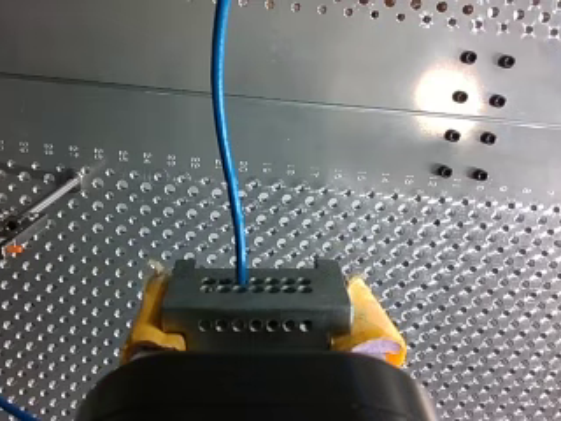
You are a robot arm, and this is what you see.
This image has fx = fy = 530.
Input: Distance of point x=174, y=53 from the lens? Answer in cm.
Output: 41.0cm
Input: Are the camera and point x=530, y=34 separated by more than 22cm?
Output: yes
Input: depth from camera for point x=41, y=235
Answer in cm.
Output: 44.5cm
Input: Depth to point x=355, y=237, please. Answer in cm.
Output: 46.3cm
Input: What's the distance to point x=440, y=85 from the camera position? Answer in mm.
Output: 430mm
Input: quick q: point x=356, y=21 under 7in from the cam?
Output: no
